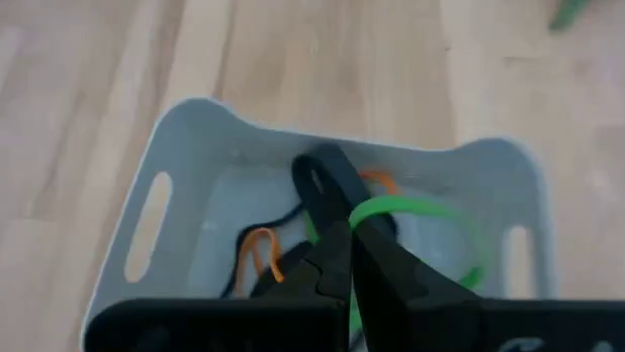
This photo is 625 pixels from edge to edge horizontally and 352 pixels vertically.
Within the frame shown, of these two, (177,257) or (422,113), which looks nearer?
(177,257)

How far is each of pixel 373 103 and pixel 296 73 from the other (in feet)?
0.222

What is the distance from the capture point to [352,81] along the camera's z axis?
0.266 metres

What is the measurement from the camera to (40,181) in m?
0.240

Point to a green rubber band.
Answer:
[417,227]

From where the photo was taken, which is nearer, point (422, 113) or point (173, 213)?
point (173, 213)

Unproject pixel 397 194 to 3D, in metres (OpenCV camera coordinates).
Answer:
(0.058, 0.013, 0.221)

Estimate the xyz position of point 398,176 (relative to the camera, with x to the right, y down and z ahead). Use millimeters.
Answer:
(57, 0, 215)

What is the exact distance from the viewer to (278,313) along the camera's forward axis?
0.035 meters

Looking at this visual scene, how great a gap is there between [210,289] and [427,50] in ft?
0.823

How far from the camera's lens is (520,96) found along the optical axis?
259mm

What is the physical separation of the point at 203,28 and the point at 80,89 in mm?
112

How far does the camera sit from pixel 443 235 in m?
0.217

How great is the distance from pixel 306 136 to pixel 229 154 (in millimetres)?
56

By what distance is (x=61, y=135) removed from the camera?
253mm

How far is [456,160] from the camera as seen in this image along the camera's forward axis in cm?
18.2

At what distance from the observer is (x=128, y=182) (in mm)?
240
